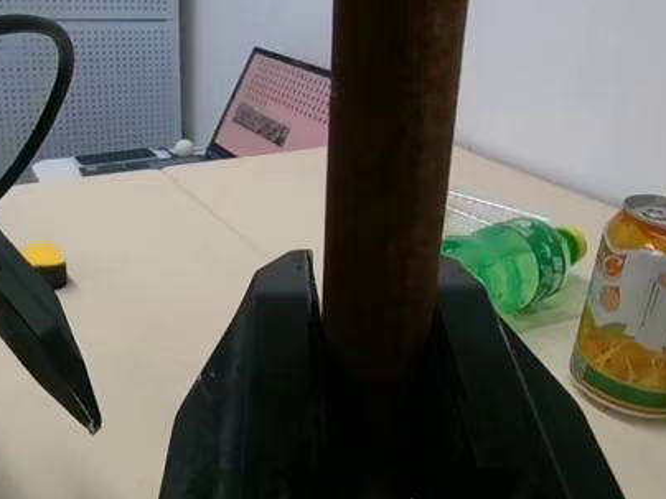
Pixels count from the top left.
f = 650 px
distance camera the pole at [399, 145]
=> Roughly 6.2 cm.
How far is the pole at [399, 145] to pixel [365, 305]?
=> Around 1.7 cm.
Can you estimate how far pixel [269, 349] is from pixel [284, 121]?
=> About 94.9 cm apart.
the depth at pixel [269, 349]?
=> That's 6.5 cm.
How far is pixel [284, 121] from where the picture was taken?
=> Roughly 98.9 cm.
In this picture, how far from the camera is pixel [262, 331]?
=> Maybe 6.7 cm.
